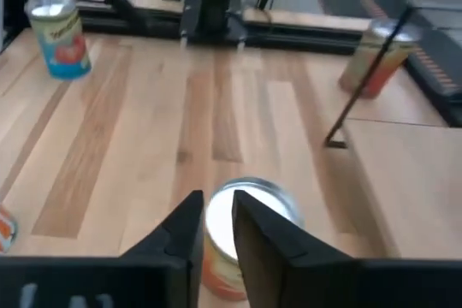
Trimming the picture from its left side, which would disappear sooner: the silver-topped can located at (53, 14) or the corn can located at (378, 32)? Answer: the silver-topped can
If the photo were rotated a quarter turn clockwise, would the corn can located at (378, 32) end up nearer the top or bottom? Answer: bottom
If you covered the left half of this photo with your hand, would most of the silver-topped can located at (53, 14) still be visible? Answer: no
